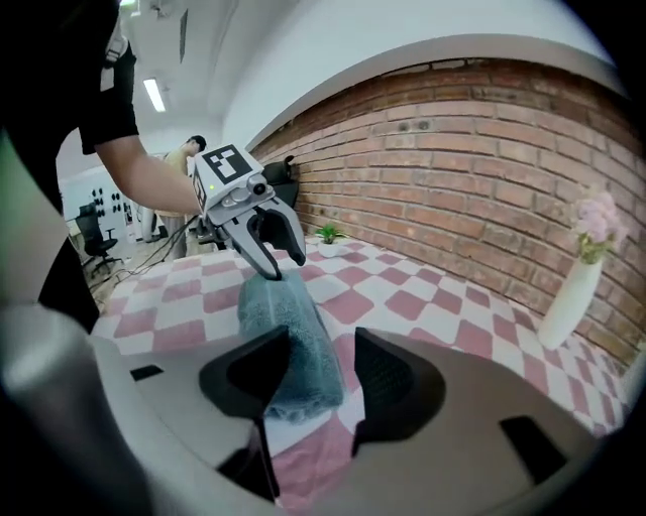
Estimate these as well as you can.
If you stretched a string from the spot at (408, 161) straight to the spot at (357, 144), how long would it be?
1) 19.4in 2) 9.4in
2
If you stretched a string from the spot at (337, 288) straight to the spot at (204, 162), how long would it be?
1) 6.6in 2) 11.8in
2
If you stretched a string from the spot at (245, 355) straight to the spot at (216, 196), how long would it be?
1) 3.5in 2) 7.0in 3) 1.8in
2
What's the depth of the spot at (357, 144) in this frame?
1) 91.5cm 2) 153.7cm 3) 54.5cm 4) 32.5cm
3
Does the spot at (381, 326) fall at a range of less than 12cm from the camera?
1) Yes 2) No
2
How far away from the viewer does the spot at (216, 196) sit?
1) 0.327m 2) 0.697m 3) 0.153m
3
